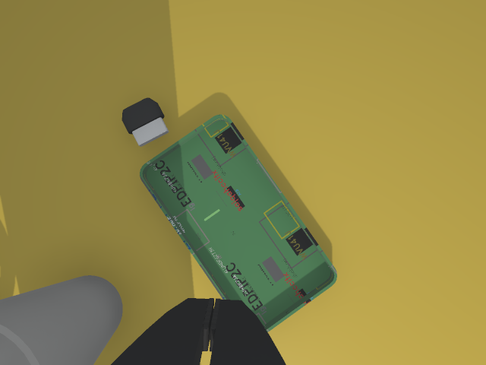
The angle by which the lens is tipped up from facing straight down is 3 degrees.
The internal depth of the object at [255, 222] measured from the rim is 10 mm.
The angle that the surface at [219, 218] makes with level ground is 0 degrees.
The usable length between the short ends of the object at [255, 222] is 147 mm.
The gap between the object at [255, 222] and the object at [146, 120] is 12 mm.
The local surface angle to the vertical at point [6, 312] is 6 degrees.
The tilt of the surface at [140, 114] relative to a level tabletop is 0 degrees.
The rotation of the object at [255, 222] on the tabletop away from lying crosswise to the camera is 55 degrees.
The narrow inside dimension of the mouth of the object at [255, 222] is 76 mm.
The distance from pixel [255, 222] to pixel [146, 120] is 112 mm.
